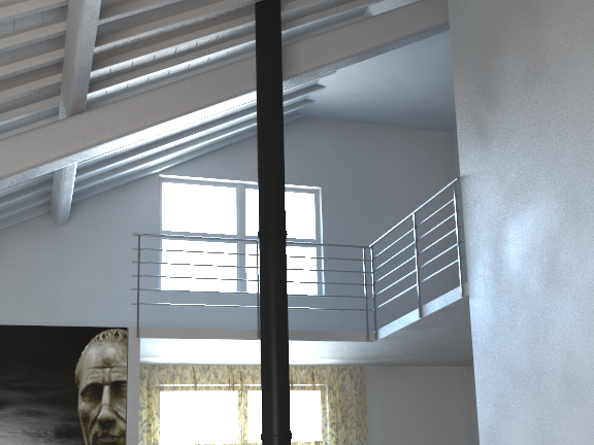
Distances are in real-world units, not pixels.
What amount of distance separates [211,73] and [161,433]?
886 cm

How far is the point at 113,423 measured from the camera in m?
8.74

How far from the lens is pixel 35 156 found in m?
7.66

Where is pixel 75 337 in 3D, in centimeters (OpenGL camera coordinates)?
(-209, -110, -889)

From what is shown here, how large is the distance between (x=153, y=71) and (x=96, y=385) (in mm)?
2982

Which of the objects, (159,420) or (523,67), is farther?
(159,420)

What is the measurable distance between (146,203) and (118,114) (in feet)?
11.0

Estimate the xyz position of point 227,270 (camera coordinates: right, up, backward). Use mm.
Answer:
(-848, -594, -11375)

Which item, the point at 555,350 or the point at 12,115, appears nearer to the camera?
the point at 555,350

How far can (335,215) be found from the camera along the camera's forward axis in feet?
38.9

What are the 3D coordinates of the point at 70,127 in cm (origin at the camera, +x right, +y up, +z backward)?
(-185, 78, -781)

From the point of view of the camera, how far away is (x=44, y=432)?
8558mm

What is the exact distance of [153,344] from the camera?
939 cm

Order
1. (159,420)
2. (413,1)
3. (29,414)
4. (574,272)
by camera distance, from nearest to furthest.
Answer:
(574,272) < (29,414) < (413,1) < (159,420)

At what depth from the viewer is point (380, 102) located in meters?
11.7

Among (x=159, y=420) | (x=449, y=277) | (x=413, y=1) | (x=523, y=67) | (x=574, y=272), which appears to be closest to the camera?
(x=574, y=272)

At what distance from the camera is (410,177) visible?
1232 centimetres

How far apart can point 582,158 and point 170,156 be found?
6008mm

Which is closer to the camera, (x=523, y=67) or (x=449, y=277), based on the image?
(x=523, y=67)

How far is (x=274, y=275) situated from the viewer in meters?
7.31

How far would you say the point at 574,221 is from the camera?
607cm

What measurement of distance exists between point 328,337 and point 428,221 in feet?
10.6

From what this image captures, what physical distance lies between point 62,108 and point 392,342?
4115mm
